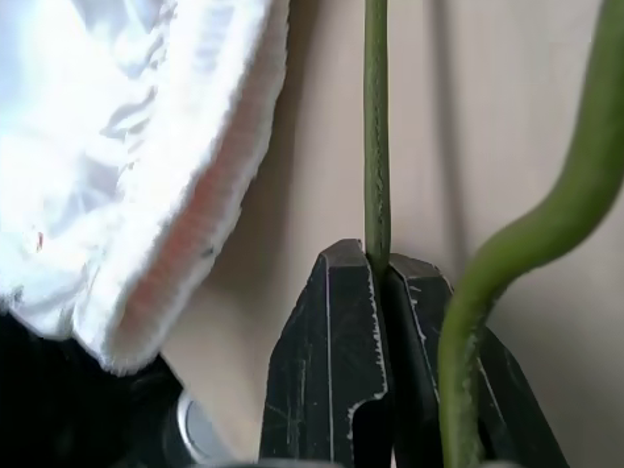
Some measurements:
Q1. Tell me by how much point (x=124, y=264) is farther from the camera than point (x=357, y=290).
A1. approx. 1.4 inches

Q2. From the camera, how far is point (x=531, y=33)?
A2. approx. 3.4 inches

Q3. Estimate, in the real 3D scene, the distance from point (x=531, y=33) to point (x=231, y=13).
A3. approx. 2.2 inches

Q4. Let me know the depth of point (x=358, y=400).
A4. approx. 2.3 inches

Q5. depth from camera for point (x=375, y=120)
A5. approx. 3.8 inches

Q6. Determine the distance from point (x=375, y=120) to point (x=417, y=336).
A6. approx. 1.8 inches

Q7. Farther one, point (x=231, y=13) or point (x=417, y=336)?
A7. point (x=231, y=13)

